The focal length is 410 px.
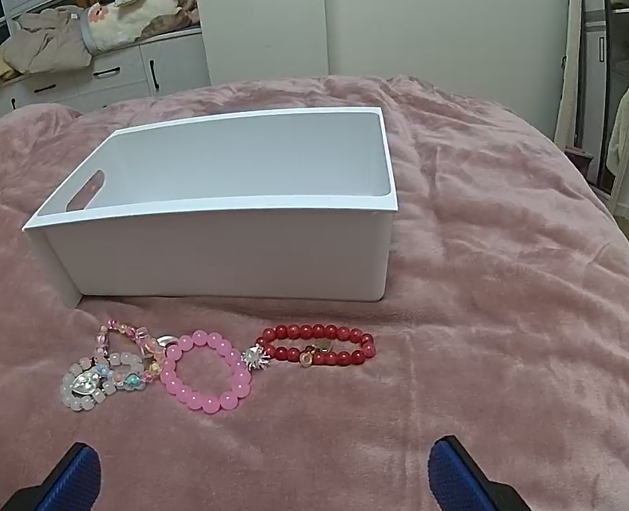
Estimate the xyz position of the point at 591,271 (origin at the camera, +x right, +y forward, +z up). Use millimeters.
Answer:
(245, 299, -2)

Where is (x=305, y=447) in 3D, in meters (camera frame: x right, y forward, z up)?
(-0.003, 0.217, -0.110)

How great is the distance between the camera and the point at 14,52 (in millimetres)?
1345

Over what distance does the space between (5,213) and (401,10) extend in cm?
120.2

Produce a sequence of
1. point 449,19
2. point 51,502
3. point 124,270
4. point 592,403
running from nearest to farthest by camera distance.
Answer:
point 51,502, point 592,403, point 124,270, point 449,19

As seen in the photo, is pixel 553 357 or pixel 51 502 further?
pixel 553 357

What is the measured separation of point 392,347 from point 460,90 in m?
1.263

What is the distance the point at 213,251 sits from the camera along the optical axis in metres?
0.290

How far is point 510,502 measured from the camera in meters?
0.070

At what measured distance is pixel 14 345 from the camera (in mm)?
285

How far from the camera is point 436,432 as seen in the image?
219 millimetres

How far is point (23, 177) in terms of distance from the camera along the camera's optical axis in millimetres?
512

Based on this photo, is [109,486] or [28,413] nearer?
[109,486]

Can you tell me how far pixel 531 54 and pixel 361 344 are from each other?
137.4cm

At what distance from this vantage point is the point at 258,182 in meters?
0.428

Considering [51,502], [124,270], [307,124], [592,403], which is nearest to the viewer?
[51,502]

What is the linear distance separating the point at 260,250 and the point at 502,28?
131.6 cm

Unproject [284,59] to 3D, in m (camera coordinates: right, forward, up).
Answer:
(-0.076, 1.180, 0.620)

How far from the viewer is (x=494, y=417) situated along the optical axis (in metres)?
0.220

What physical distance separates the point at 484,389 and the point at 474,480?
0.176 meters

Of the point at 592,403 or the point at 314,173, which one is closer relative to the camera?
the point at 592,403

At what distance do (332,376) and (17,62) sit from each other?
1979 mm

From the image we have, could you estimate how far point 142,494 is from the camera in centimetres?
19.6
